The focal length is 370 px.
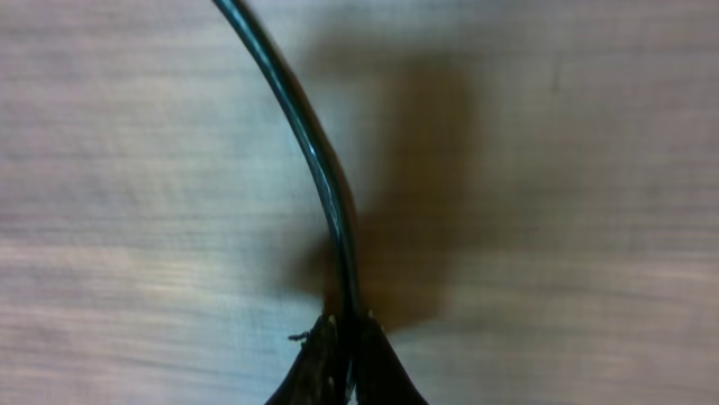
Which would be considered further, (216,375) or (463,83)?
(216,375)

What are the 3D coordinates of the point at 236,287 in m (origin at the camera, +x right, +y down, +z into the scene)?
(-0.031, 0.023, 0.096)

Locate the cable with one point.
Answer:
(306, 134)

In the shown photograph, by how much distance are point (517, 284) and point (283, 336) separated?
64mm

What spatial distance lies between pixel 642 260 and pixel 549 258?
23 mm

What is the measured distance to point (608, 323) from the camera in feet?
0.32

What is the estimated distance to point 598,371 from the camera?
10.0 centimetres

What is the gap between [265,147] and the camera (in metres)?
0.09

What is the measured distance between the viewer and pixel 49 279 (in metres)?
0.10

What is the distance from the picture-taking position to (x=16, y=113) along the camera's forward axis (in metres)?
0.08

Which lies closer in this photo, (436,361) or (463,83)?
(463,83)

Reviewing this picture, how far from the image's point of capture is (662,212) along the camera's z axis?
0.09 m

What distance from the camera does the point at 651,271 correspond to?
3.60 inches

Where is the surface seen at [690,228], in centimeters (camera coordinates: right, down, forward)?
(8.1, 0.7, 8.8)

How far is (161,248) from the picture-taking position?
9.3cm

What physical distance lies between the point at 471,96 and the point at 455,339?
0.06m

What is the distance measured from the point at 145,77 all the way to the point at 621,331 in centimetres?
13.5
